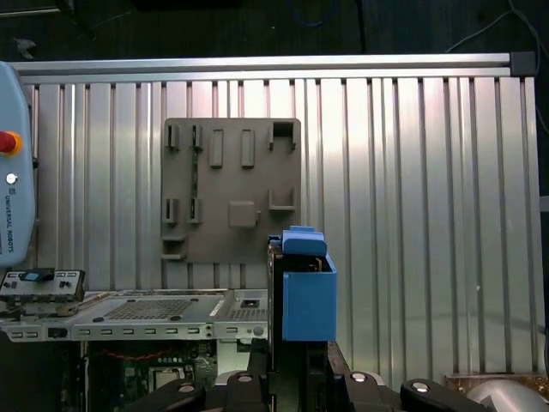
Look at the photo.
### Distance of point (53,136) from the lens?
51.9 centimeters

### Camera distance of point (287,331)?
12.3 centimeters

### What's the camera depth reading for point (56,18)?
136.0 centimeters

